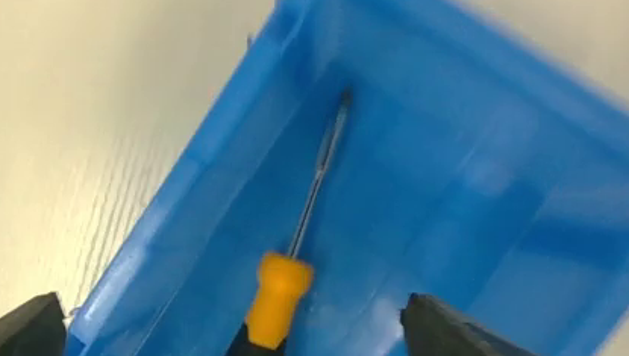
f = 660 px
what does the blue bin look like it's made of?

smooth plastic

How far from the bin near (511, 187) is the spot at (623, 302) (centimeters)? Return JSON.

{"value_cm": 10.3}

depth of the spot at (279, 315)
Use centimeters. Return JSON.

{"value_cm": 30.2}

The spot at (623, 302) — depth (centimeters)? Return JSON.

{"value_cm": 22.1}

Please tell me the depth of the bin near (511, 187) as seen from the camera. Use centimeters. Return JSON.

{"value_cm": 31.7}

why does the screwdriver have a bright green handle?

the handle isn't green, it's yellow-orange and black.

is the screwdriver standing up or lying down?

it's lying down.

